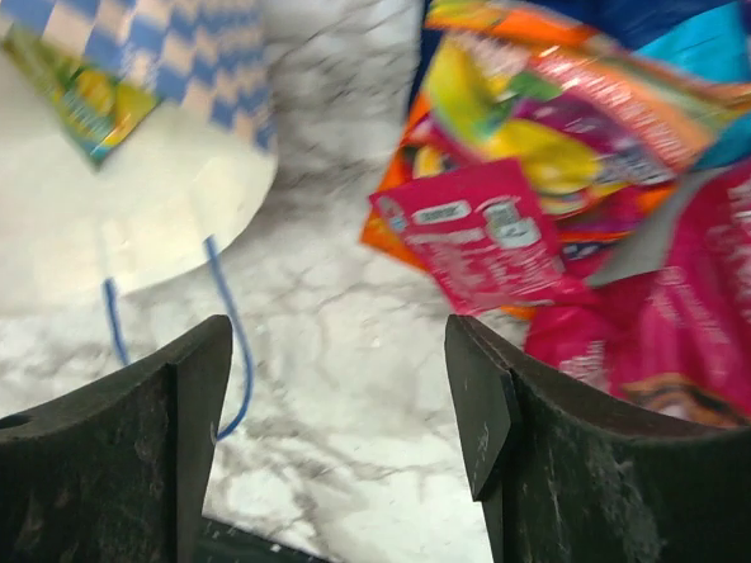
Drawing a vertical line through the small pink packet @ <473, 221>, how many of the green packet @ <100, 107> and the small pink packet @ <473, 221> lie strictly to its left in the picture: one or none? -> one
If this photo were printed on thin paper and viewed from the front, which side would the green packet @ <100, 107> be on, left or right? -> left
